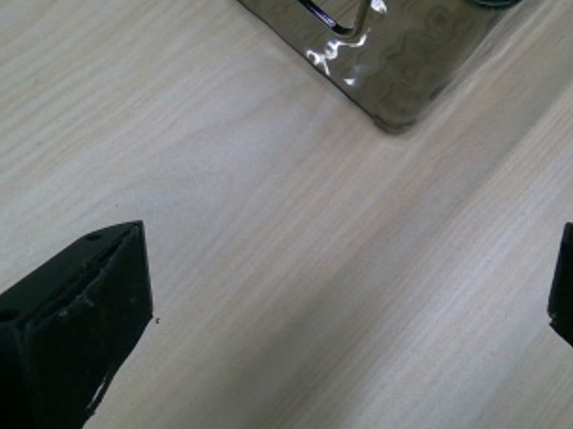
Estimate depth: the surface at 212,170.

163 mm

Calculate the distance from the surface at 172,345 to the surface at 489,19.

139 mm

which is deeper the surface at 172,345 or the surface at 172,47

the surface at 172,47

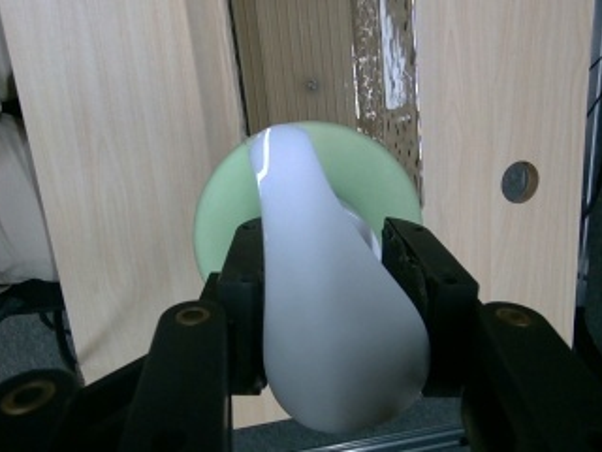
Estimate depth: the surface at 471,162.

463 mm

Calculate the distance from the surface at 552,187 to the surface at 435,108.

179 mm

which is deeper the surface at 411,287 or the surface at 552,187

the surface at 552,187

